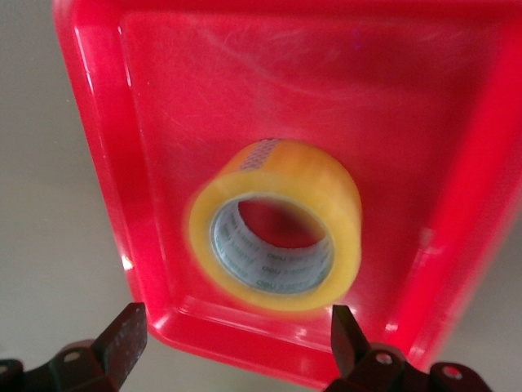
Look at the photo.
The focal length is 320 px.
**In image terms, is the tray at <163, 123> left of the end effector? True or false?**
true

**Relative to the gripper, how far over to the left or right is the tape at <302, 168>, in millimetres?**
right 33 millimetres

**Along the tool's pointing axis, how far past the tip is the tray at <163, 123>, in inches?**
3 inches

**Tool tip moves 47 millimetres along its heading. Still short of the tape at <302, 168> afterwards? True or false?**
false

